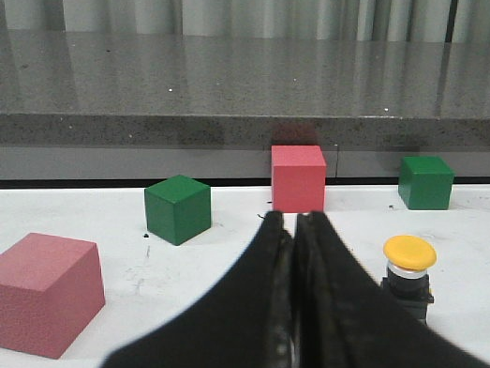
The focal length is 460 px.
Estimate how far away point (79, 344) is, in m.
0.343
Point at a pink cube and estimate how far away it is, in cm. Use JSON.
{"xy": [51, 275], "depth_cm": 32.4}
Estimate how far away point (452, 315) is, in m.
0.385
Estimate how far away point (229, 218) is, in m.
0.517
